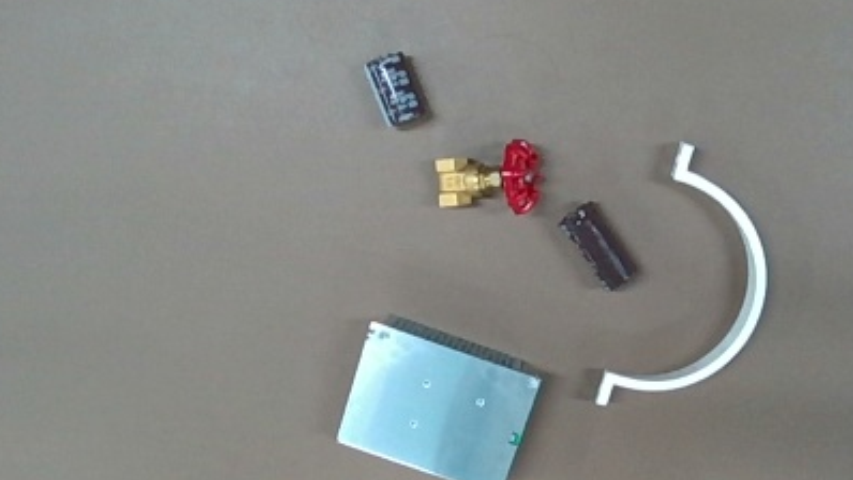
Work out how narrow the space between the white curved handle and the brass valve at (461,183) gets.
115 mm.

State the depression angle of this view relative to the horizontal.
78°.

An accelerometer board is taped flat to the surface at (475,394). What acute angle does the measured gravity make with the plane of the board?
90°.

